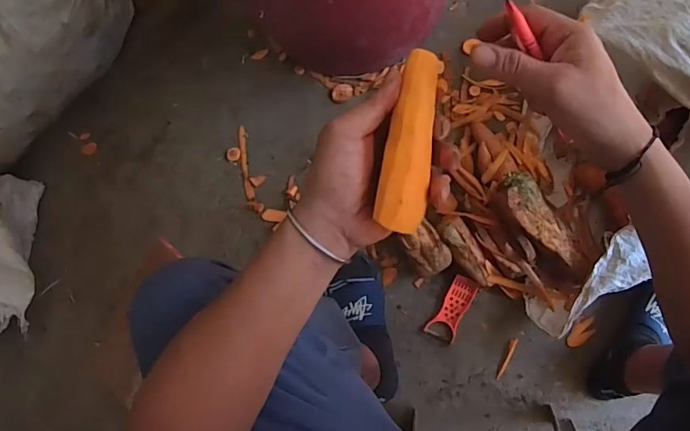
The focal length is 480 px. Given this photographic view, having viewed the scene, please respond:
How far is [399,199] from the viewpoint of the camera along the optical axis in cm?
32.1

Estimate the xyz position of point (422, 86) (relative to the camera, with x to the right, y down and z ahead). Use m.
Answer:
(0.055, -0.092, 0.335)

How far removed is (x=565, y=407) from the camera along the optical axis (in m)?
0.730

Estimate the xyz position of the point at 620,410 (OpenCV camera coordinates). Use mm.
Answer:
(474, 369, 713)

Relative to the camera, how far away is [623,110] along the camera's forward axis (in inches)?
10.88

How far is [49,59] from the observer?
787 millimetres

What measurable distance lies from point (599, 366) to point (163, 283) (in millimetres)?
695

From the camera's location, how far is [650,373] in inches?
22.55

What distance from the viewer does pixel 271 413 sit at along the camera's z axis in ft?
1.255

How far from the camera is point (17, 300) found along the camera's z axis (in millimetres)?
843

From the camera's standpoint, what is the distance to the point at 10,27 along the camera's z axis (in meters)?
0.711

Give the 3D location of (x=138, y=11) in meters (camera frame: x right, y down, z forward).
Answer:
(-0.535, -0.485, 1.051)

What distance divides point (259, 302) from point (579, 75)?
266mm

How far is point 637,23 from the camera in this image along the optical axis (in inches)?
21.43
